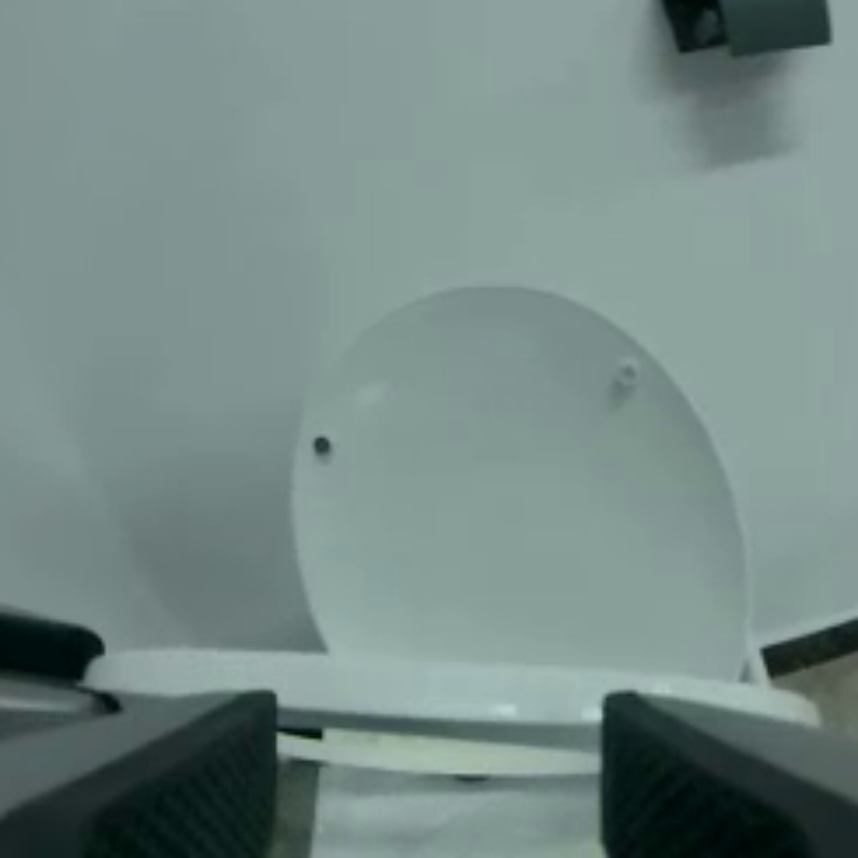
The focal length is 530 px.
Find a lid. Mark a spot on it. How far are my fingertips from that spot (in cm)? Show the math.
Where the fingertips would meet: at (399, 684), depth ≈ 10.7 cm
Lid: at (509, 488), depth ≈ 40.6 cm
Ahead = object depth − fingertip depth = 40.6 − 10.7 = 29.9 cm
Right of the fingertips ≈ 6.7 cm
Down from the fingertips ≈ -1.2 cm
Total distance = √(ahead² + right² + down²) = √(29.9² + 6.7² + (-1.2)²) = 30.7 cm
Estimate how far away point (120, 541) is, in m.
0.84
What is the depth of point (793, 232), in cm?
56.7
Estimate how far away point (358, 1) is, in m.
0.52
